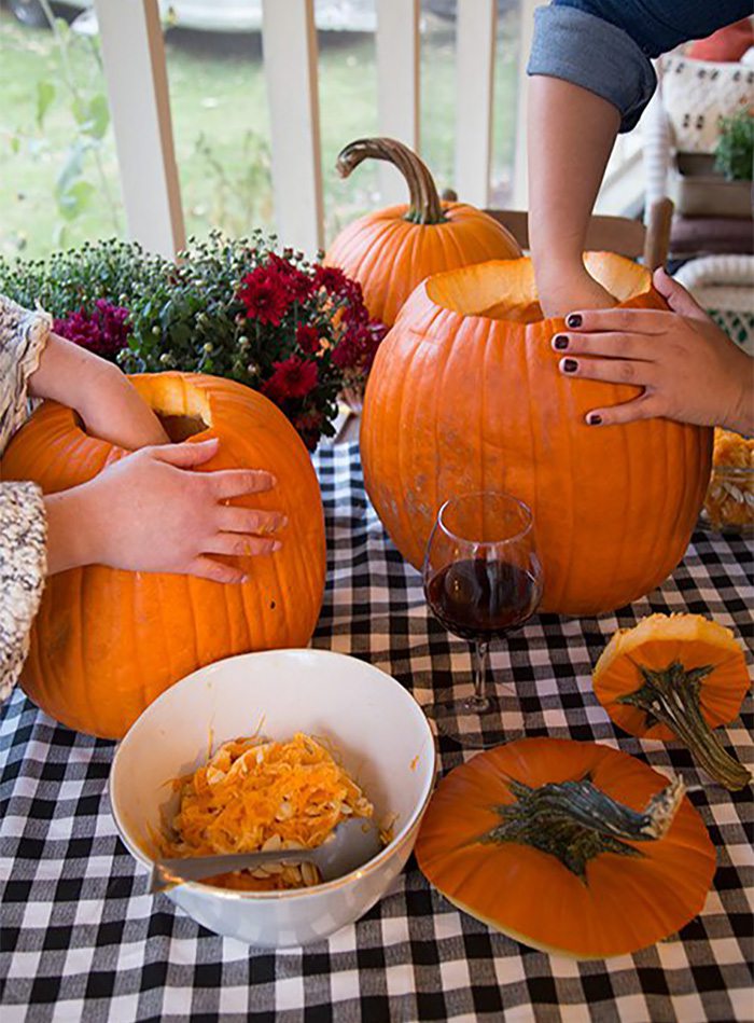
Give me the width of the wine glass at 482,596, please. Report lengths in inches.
I'd say 3.4 inches.
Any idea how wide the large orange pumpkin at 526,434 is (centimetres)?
The large orange pumpkin at 526,434: about 31.6 centimetres.
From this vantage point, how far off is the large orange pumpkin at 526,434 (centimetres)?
Around 124.7 centimetres.
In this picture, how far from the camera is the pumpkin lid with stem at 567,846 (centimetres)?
Looks like 104.3 centimetres.
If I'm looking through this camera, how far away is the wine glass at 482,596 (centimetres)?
The camera is 114.1 centimetres from the wine glass at 482,596.
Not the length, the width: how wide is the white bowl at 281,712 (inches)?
That'd be about 9.6 inches.
